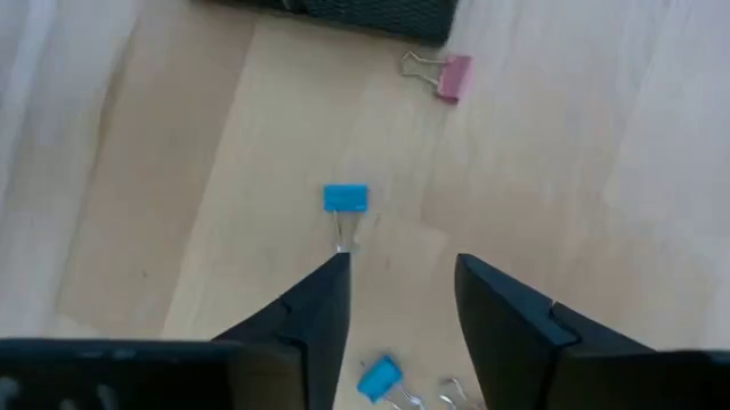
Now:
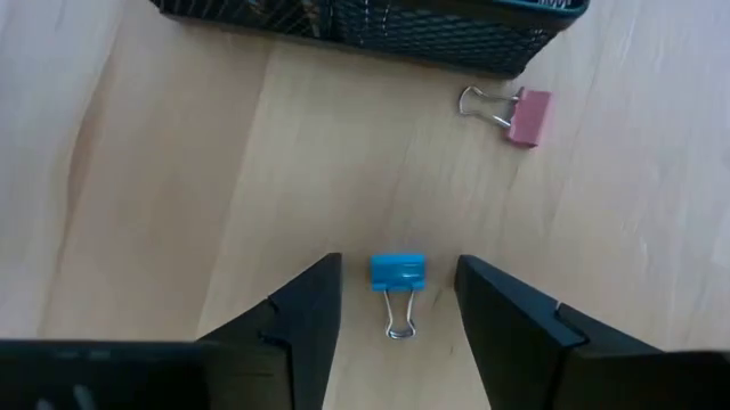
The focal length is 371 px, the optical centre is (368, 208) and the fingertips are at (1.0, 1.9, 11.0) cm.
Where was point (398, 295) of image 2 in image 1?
[346, 217]
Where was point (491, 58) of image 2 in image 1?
[425, 28]
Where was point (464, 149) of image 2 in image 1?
[404, 104]
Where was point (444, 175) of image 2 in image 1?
[386, 125]
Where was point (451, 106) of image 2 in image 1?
[393, 69]
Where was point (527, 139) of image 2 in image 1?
[452, 95]
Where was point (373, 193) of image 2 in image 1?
[330, 137]
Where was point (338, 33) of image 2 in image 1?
[305, 6]
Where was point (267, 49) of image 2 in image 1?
[252, 20]
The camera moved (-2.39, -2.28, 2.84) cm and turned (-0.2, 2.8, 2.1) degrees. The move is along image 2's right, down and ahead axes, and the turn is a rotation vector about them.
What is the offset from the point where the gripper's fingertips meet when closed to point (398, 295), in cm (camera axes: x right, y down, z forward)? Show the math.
Match in image 1: (346, 217)
Lens distortion: small
Without the rotation = (346, 217) rotated by (0.2, -2.8, -2.1) degrees = (328, 217)
Disparity in y = 217 − 295 = -78 px
Pixels from centre = 217 − 208 = 9 px
Depth = (focal length × move down − pixels from centre × move ahead) / disparity = (371 × (-2.28) − 9 × 2.84) / (-78) = (-845.88 − 25.56) / (-78) = -871.44 / (-78) = 11.2 cm
Right of the camera = (x − centre x) × depth / focal length = (398 − 368) × 11.2 / 371 = 0.9 cm
Down from the camera = (y − centre y) × depth / focal length = (295 − 208) × 11.2 / 371 = 2.6 cm
Offset = (right, down, depth) − fingertips = (0.9, 2.6, 11.2) − (1.0, 1.9, 11.0) = (-0.1, 0.7, 0.2) cm
Between the fingers? yes
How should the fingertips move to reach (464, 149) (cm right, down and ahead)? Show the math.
Match in image 1: (404, 104)
Lens distortion: small
Without the rotation = (404, 104) rotated by (0.2, -2.8, -2.1) degrees = (382, 102)
Disparity in x = 382 − 464 = -82 px
Pixels from centre = 382 − 368 = 14 px
Depth = (focal length × move right − pixels from centre × move ahead) / disparity = (371 × (-2.39) − 14 × 2.84) / (-82) = (-886.69 − 39.76) / (-82) = -926.45 / (-82) = 11.3 cm
Right of the camera = (x − centre x) × depth / focal length = (464 − 368) × 11.3 / 371 = 2.9 cm
Down from the camera = (y − centre y) × depth / focal length = (149 − 208) × 11.3 / 371 = -1.8 cm
Offset = (right, down, depth) − fingertips = (2.9, -1.8, 11.3) − (1.0, 1.9, 11.0) = (1.9, -3.7, 0.3) cm
Between the fingers? no
